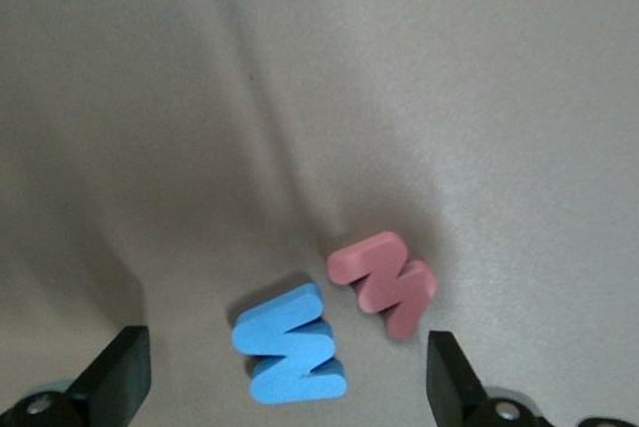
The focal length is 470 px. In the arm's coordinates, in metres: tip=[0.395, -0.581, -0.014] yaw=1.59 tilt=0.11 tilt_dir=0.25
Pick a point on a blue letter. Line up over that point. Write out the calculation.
Blue letter: at (289, 348)
Where the gripper would land: (290, 353)
Offset right in the image ≈ 0.000 m
Offset up in the image ≈ 0.011 m
Image right, in the arm's axes = (cos(yaw), sin(yaw)) = (cos(1.59), sin(1.59)) = (-0.019, 1.000)
Image up, in the arm's axes = (-sin(yaw), cos(yaw)) = (-1.000, -0.019)
Move = offset right × image right + offset up × image up = 0.000 × (-0.019, 1.000) + 0.011 × (-1.000, -0.019) = (-0.011, 0.000) m
Goal = tip + move = (0.395, -0.581) + (-0.011, 0.000) = (0.384, -0.581) m
Distance to move = √((-0.011)² + 0.000²) = 0.011 m
Lined up before the move (within 0.02 m)? 0.011 < 0.02, so yes
